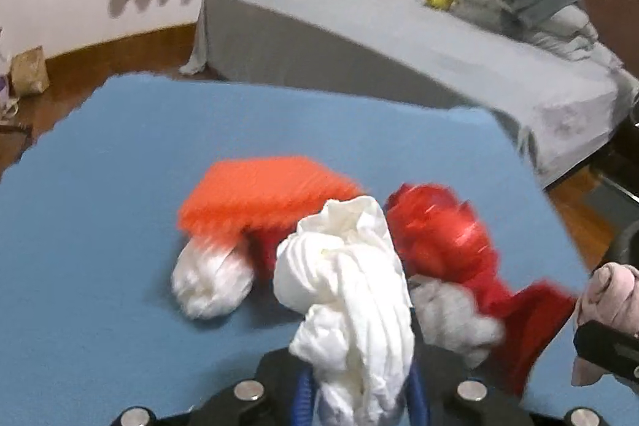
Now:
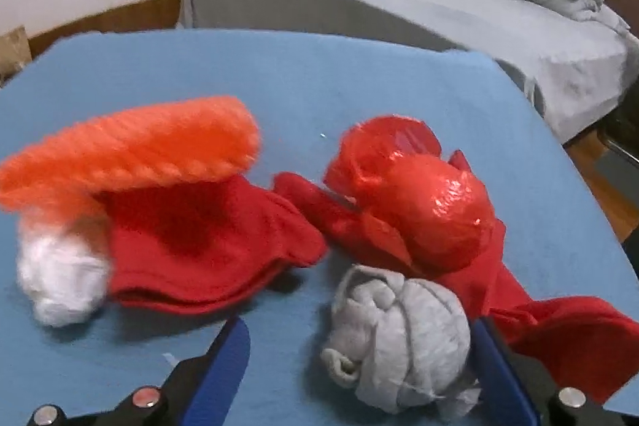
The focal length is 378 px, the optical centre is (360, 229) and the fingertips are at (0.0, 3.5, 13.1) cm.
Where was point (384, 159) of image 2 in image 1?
[425, 212]
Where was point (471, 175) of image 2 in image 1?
[477, 218]
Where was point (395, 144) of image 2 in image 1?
[432, 201]
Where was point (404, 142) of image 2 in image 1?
[438, 200]
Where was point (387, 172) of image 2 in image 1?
[427, 219]
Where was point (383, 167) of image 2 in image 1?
[425, 217]
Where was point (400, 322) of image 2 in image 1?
[436, 307]
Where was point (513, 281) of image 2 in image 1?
[504, 286]
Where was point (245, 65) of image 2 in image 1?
[299, 123]
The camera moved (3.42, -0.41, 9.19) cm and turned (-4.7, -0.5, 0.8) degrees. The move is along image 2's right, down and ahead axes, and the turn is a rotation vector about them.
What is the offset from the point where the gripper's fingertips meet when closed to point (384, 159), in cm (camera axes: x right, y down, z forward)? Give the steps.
In image 1: (425, 212)
Lens distortion: small
Without the rotation = (425, 212) rotated by (4.7, 0.5, -0.8) degrees = (428, 180)
Parallax in x = 428 - 384 = 44 px
Pixels from centre = 428 - 360 = 68 px
Depth = (focal length * move right - pixels from centre * move ahead) / parallax = (378 * 3.42 - 68 * 9.19) / 44 = (1292.76 - 624.92) / 44 = 667.84 / 44 = 15.2 cm
Right of the camera = (x - centre x) * depth / focal length = (384 - 360) * 15.2 / 378 = 1.0 cm
Down from the camera = (y - centre y) * depth / focal length = (159 - 229) * 15.2 / 378 = -2.8 cm
Offset = (right, down, depth) - fingertips = (1.0, -2.8, 15.2) - (0.0, 3.5, 13.1) = (1.0, -6.3, 2.1) cm
Between the fingers? no
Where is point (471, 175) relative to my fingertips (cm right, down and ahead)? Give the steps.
In image 1: (477, 218)
Lens distortion: too large to triangulate
Estimated depth ~ 13.7 cm
Right of the camera ~ 4.2 cm
Down from the camera ~ -2.0 cm
Offset = (right, down, depth) - fingertips = (4.2, -2.0, 13.7) - (0.0, 3.5, 13.1) = (4.2, -5.5, 0.6) cm
Between the fingers? no
